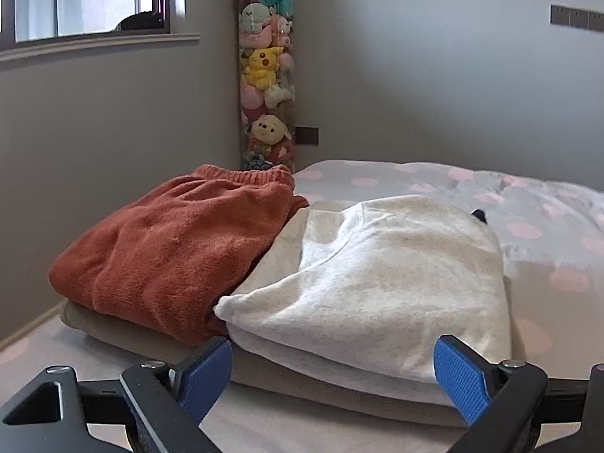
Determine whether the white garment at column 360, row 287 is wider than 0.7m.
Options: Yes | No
No
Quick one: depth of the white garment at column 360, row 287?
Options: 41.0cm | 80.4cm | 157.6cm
41.0cm
